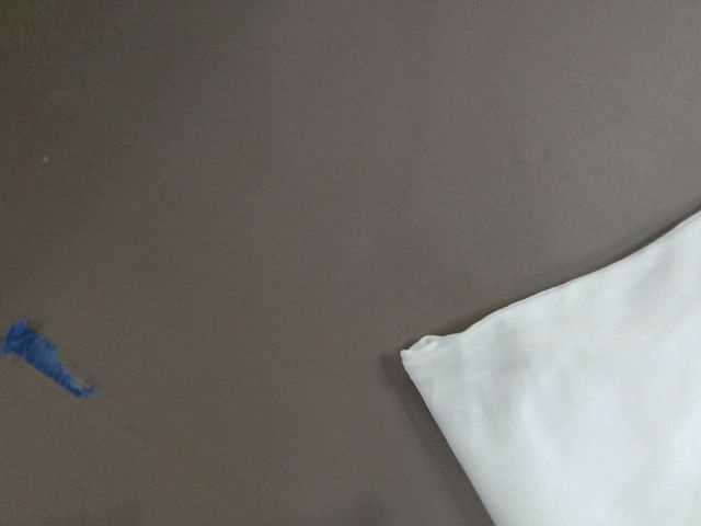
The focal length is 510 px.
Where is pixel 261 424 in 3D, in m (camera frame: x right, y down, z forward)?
(-0.032, 0.057, 0.183)

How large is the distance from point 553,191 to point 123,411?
17.8 centimetres

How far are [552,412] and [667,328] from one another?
55 mm

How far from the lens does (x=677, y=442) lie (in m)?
0.193

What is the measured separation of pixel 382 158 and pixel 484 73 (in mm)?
52

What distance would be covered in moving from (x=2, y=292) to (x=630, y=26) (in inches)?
10.02

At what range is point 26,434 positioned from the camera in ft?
0.575

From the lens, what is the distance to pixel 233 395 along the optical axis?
0.182 metres

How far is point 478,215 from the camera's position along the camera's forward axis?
193 millimetres

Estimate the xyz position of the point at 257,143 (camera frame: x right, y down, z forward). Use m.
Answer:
(-0.034, -0.045, 0.186)

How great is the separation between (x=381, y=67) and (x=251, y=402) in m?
0.132

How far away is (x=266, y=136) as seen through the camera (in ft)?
0.611

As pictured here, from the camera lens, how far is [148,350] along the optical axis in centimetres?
18.0

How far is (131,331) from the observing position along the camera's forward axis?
18.0 centimetres

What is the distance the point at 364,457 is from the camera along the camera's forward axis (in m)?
0.186

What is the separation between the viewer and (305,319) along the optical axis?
18.6cm

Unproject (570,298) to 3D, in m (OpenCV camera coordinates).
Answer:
(0.083, 0.012, 0.193)

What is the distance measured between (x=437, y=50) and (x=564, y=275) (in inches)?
3.87
